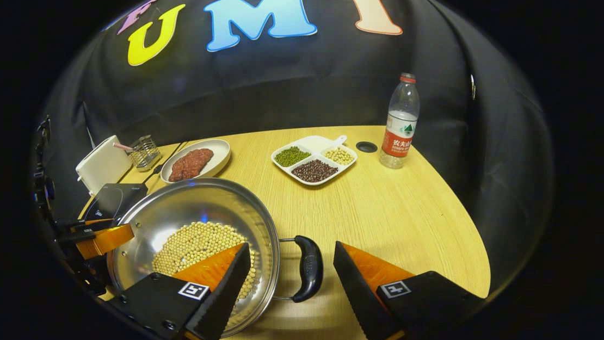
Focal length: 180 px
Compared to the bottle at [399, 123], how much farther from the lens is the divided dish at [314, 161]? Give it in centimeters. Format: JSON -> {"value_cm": 8.8}
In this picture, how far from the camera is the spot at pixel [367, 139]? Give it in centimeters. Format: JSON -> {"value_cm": 46.6}
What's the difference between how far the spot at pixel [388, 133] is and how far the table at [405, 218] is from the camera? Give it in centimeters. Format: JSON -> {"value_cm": 7.8}
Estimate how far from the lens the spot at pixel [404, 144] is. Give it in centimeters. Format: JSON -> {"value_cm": 30.4}
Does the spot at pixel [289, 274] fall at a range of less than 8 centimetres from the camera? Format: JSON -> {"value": false}
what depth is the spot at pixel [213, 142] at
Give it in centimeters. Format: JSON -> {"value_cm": 47.9}
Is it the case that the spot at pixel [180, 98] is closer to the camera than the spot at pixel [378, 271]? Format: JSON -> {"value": false}
